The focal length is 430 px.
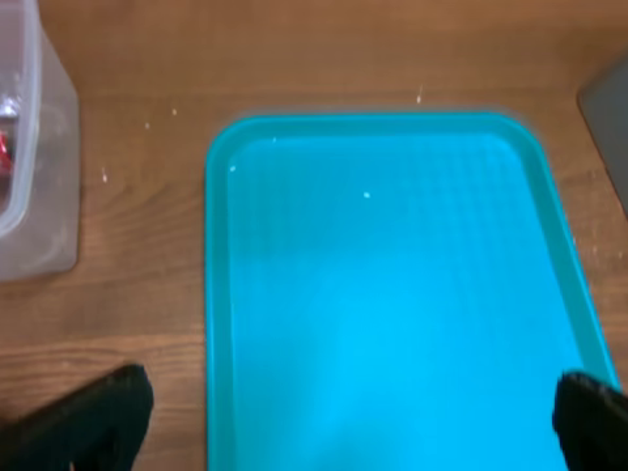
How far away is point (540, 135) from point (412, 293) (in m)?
0.22

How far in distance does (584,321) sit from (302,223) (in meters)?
0.24

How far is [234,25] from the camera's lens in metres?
0.42

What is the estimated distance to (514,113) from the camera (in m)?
0.41

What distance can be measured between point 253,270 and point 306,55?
0.22 metres

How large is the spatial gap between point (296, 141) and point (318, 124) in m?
0.03

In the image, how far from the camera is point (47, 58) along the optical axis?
0.994ft

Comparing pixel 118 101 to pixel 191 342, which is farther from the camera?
pixel 118 101

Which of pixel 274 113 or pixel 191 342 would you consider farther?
pixel 274 113

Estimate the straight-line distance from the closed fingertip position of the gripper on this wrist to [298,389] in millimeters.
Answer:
222

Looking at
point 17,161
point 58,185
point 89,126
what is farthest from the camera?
point 89,126

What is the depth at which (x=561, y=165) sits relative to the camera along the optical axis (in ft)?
1.29

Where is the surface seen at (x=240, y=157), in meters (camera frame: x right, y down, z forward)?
(-0.062, -0.066, 0.368)

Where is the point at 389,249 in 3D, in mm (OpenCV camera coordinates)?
(62, 11, 346)

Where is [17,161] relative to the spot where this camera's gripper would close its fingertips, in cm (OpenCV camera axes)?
(-16.8, -7.4, 15.1)

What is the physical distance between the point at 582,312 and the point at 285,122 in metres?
0.30

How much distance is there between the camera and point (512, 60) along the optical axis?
438 mm

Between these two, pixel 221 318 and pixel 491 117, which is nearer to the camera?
pixel 221 318

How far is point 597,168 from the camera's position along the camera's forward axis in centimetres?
39.5

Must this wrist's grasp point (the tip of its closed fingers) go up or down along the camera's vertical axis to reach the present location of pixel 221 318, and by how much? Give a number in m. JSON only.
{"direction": "down", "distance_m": 0.025}

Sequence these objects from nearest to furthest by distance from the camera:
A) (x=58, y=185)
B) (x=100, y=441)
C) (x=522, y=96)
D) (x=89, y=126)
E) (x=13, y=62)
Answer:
1. (x=100, y=441)
2. (x=58, y=185)
3. (x=13, y=62)
4. (x=89, y=126)
5. (x=522, y=96)

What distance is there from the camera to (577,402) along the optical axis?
0.269ft

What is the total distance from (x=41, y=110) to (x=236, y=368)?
0.21 meters

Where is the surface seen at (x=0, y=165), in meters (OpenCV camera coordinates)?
(-0.203, -0.046, 0.296)

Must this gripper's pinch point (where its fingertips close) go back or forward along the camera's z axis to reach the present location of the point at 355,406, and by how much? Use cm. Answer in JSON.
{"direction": "forward", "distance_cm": 20.6}

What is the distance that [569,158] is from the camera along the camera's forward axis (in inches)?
15.58

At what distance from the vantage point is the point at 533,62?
0.44 metres
